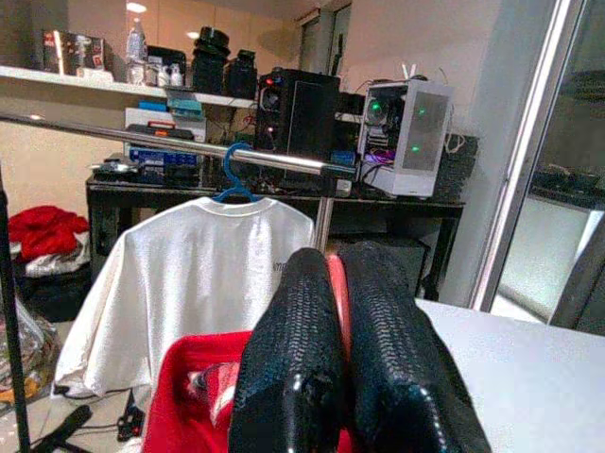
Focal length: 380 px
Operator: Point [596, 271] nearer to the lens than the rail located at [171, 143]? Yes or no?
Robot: No
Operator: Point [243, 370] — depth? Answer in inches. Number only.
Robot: 2.5
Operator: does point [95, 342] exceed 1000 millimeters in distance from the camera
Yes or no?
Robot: No
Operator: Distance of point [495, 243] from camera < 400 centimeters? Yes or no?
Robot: Yes
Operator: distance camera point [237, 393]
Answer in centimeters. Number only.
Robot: 6.3
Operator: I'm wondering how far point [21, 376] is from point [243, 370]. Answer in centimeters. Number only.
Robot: 113.7
